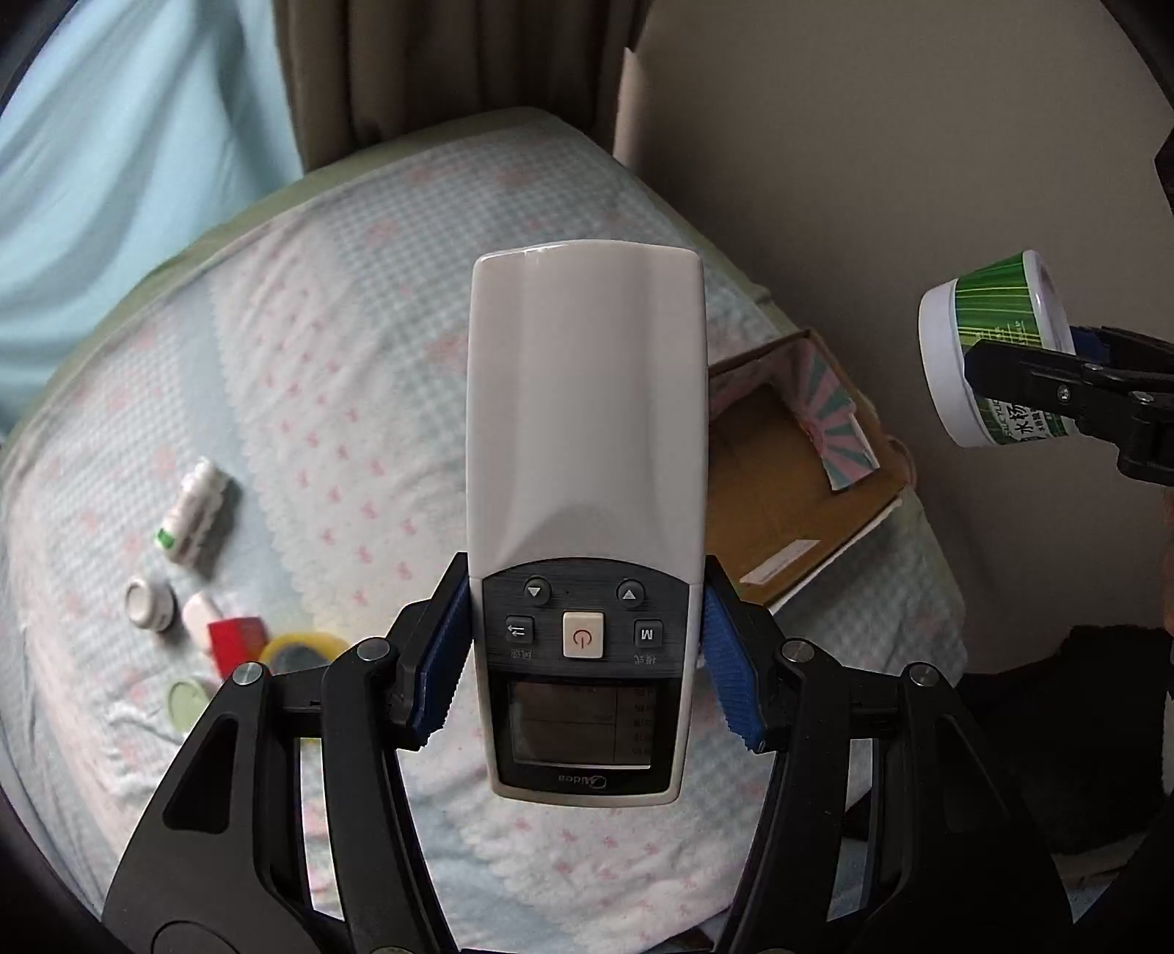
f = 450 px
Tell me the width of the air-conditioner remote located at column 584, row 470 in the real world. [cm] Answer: 5 centimeters.
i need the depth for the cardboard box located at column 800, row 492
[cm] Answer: 41 centimeters.
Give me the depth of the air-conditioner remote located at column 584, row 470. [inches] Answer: 4 inches.
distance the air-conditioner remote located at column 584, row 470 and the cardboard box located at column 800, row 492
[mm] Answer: 379 millimeters.
